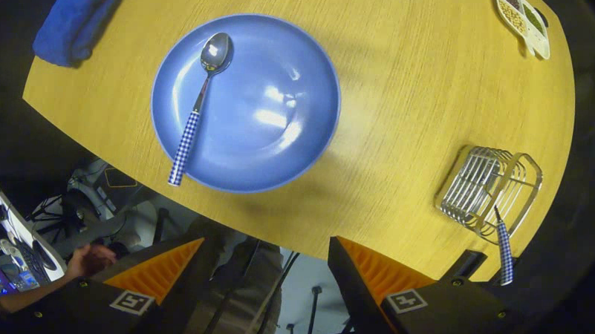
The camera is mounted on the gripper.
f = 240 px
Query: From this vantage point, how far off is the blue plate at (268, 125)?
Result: Roughly 25.5 cm
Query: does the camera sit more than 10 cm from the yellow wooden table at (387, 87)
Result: Yep
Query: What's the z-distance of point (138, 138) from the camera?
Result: Roughly 26.7 cm
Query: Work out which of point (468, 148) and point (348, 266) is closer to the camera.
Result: Point (348, 266)
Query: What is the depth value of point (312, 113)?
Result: Roughly 24.6 cm
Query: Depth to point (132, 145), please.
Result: Roughly 26.8 cm
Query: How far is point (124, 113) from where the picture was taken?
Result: Roughly 25.9 cm
